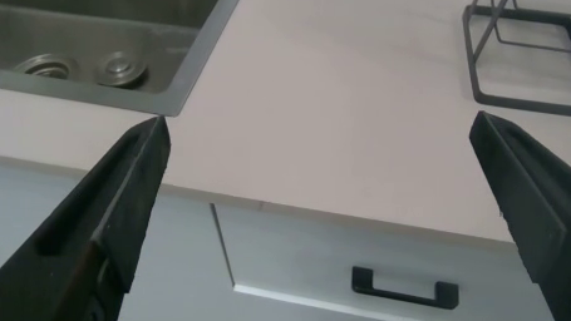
Euclidean distance the rack located at (557,29) to the black handle located at (404,296) = 0.343m
the rack located at (557,29) depth (from camera) = 0.449m
farther from lens, the spot at (330,220) or the black handle located at (404,296) = The black handle located at (404,296)
farther one between the spot at (372,292) and the spot at (104,240) = The spot at (372,292)
lens-to-spot at (225,109) distance = 0.367m
distant one of the spot at (138,39), the spot at (441,78) = The spot at (138,39)
depth of the spot at (104,64) = 0.668m
